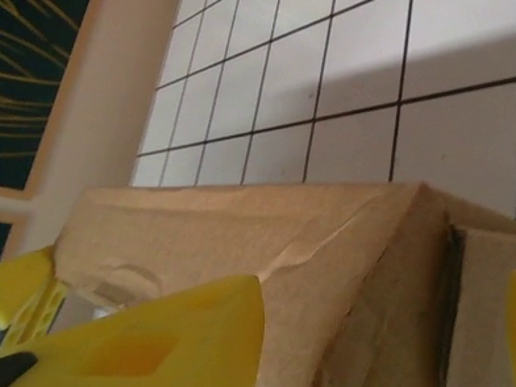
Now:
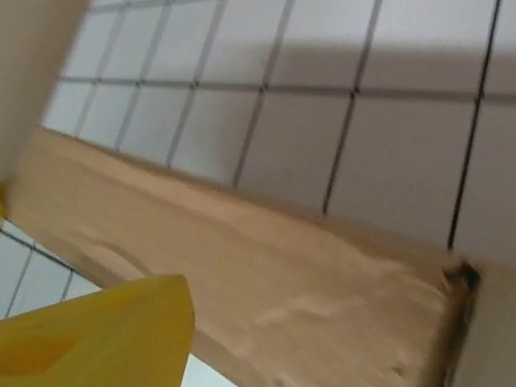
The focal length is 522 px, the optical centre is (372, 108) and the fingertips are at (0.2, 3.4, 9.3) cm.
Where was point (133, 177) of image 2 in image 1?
[153, 199]
